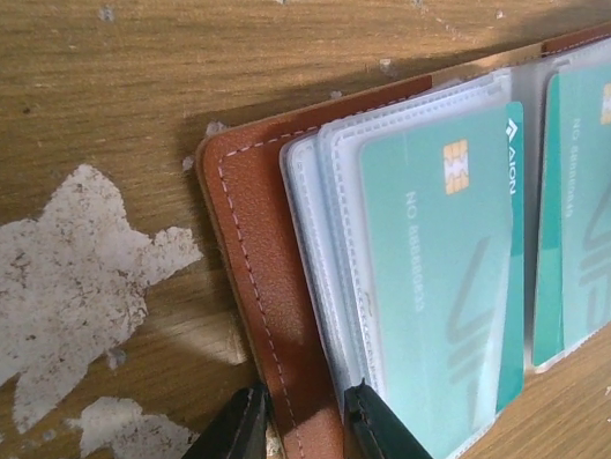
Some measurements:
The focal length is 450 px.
Along the viewing direction, how far away is pixel [410, 6]? Reply in plain English.

It's 10.2 centimetres away.

Estimate how far from the lens pixel [159, 265] is. Reply in plain English.

8.0 centimetres or so.

Pixel [520, 216] or pixel [387, 112], which one's closer? Reply in plain English.

Pixel [387, 112] is nearer.

What's the z-distance of pixel [508, 182] from the camera? Reply in plain English.

Somewhere near 11.1 centimetres.

If I'm looking through this camera, how far away is pixel [476, 220]? Reply in plain English.

Looks like 10.7 centimetres.

